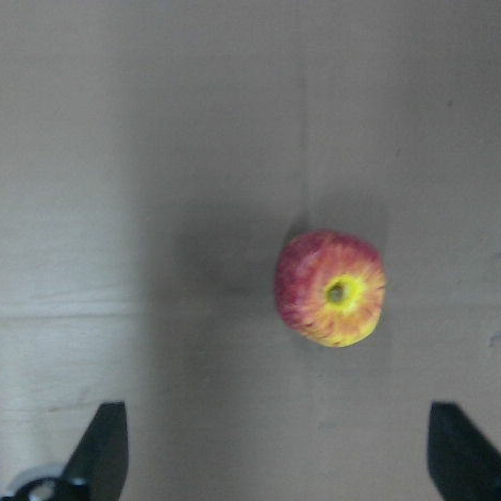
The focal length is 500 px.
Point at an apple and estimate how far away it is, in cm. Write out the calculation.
Pixel: (331, 281)
Opposite edges: (329, 230), (329, 346)
Size in the image = 346 - 230 = 116 px
Actual size ≈ 6.4 cm
Depth = focal length * actual size / size in the image = 500 * 6.4 / 116 = 27.6 cm
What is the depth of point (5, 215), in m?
0.311
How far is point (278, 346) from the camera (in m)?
0.333
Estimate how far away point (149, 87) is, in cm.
30.2
